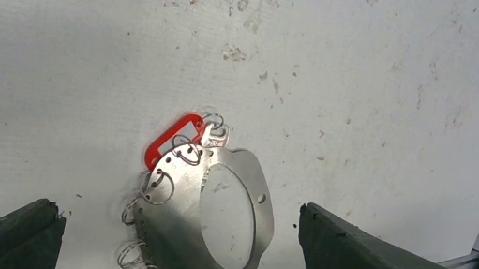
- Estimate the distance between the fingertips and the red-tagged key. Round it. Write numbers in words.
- thirteen centimetres
